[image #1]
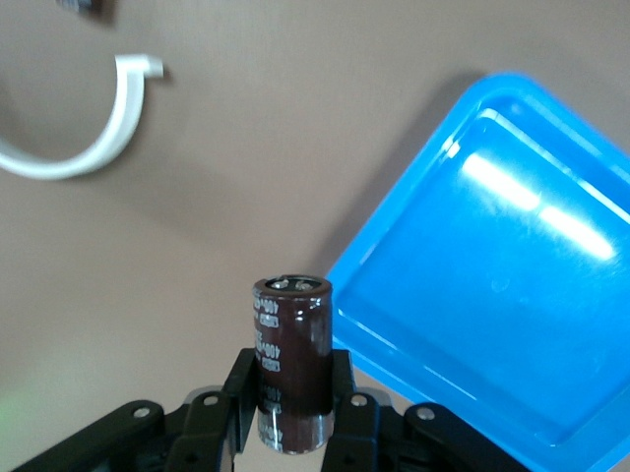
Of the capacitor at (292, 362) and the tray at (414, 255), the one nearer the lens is the capacitor.
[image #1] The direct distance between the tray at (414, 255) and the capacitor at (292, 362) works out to 22 centimeters.
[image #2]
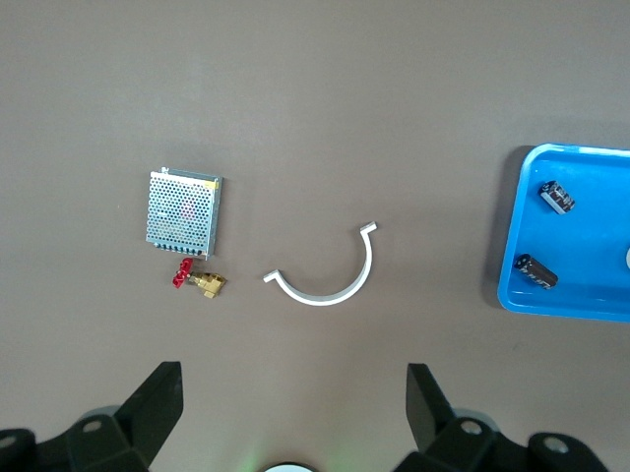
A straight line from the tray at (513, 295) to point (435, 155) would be 26 centimeters long.
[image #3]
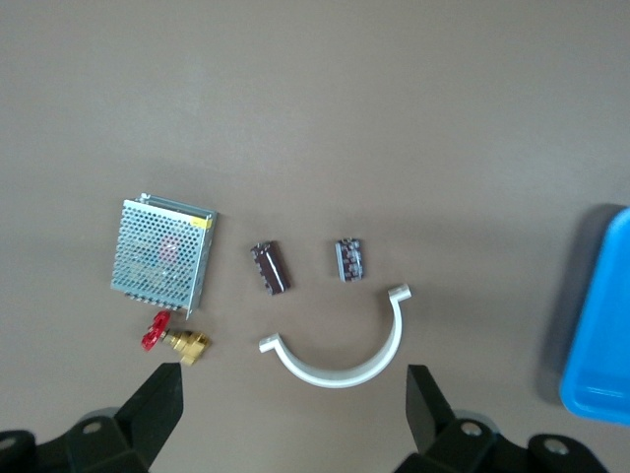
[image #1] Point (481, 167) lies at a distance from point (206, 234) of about 24 centimeters.
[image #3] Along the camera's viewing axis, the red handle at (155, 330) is 46 centimeters out.
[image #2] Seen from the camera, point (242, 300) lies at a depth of 65 centimeters.
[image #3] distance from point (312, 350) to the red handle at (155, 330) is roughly 20 centimeters
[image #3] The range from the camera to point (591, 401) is 47 centimeters.
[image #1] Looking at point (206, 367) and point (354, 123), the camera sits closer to point (354, 123).
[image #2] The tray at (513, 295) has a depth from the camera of 61 centimeters.
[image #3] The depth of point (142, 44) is 44 centimeters.
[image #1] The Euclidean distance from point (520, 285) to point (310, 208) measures 20 centimeters.
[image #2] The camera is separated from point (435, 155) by 59 centimeters.
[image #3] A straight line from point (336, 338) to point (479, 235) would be 22 centimeters long.
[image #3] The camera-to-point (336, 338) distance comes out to 49 centimeters.
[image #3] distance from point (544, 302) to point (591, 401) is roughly 13 centimeters
